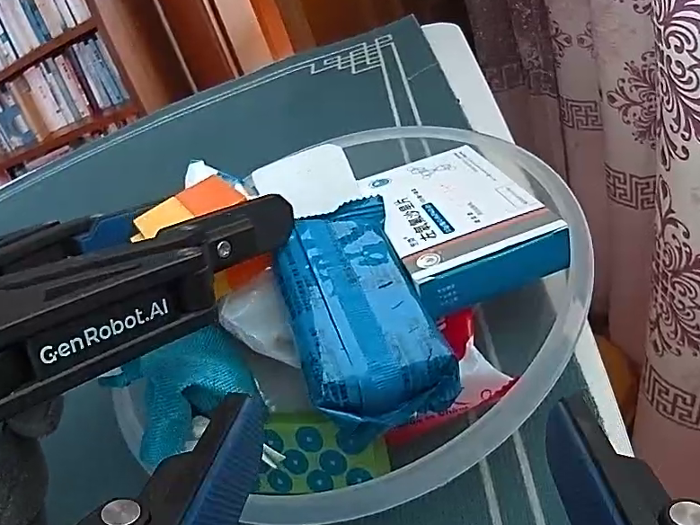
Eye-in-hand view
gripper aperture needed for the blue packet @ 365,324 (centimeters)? Just about 4.6 centimeters.
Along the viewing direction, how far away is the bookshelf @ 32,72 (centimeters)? I'd estimate 124.3 centimeters.
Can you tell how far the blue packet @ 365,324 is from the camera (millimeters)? Approximately 182 millimeters.
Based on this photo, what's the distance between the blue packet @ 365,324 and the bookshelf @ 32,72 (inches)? 62.0 inches
